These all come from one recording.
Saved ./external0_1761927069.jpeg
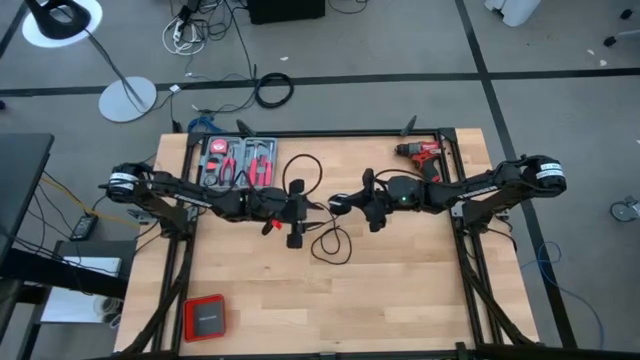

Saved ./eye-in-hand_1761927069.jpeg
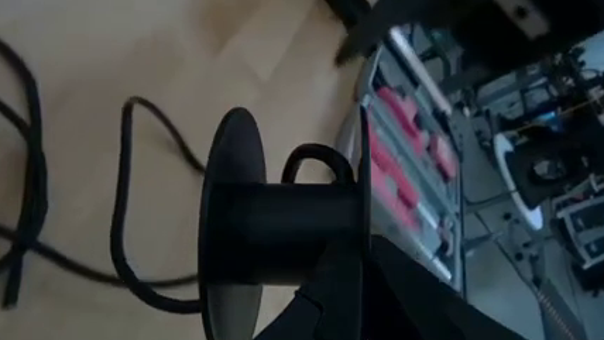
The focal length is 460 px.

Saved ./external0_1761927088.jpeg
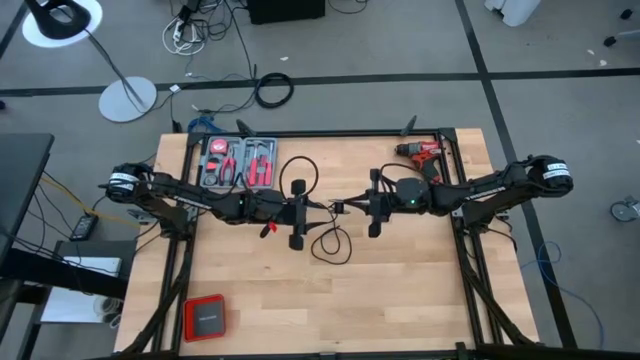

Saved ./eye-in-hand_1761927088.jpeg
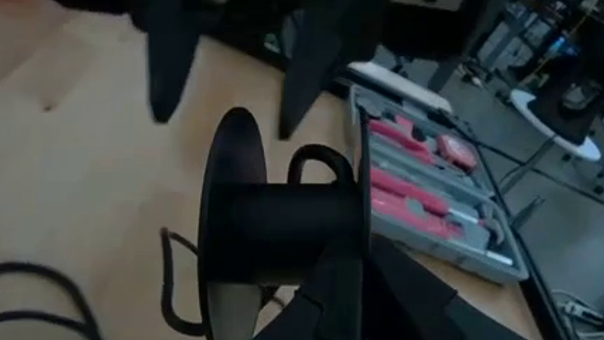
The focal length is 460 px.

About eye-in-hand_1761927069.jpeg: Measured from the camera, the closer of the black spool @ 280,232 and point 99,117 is the black spool @ 280,232.
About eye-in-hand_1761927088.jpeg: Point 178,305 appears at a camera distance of 28 centimeters.
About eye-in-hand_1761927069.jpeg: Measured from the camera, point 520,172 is 167 centimeters away.
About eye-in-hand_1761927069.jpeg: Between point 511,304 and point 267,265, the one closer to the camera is point 267,265.
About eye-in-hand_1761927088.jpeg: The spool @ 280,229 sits 12 centimeters from the camera.
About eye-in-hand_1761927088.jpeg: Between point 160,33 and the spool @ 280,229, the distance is 8 centimeters.
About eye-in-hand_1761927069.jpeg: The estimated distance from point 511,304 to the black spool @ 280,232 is 343 centimeters.
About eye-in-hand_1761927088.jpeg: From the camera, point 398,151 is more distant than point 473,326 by 46 centimeters.
